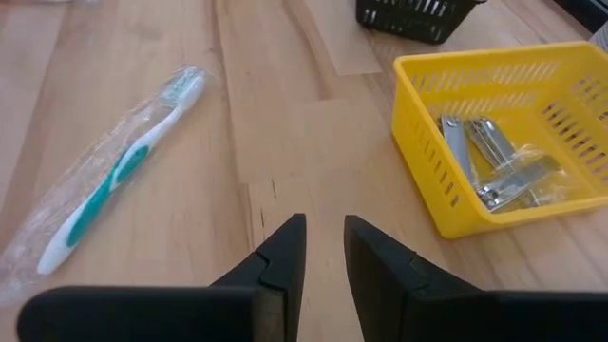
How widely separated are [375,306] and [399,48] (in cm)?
27.1

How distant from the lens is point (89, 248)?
0.17 metres

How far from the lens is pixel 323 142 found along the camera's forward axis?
0.733ft

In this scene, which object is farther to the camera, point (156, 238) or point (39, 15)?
point (39, 15)

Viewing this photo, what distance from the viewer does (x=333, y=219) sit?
0.626ft

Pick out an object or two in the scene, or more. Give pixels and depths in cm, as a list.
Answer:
- toothbrush [124, 171]: 19.0 cm
- table [143, 57]: 26.0 cm
- yellow basket [570, 86]: 22.5 cm

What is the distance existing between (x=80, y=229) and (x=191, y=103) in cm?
11.0

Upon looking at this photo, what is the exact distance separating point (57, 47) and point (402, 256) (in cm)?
32.3

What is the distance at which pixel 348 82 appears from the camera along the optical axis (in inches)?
10.23

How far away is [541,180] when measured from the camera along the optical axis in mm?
198

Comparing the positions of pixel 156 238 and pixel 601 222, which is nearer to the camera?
pixel 156 238

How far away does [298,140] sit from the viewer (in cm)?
22.3

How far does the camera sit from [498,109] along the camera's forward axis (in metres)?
0.24

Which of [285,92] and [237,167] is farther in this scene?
[285,92]

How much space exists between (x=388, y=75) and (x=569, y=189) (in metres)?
0.16

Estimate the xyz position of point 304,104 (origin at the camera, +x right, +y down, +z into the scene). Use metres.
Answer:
(0.002, -0.054, 0.243)

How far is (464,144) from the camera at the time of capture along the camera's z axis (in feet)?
0.69

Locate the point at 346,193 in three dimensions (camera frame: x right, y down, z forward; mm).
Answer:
(29, 13, 202)
